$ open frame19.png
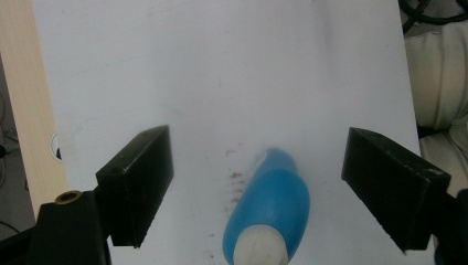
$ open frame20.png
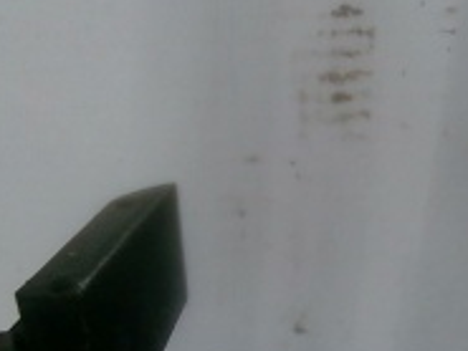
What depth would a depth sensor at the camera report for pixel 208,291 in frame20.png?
13.0 inches
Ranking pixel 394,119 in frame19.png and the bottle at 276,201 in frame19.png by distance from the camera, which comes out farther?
Pixel 394,119 in frame19.png
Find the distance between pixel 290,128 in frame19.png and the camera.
12.6 inches
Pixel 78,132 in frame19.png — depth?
14.3 inches
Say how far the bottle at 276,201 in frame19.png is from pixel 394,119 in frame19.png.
9.0 inches
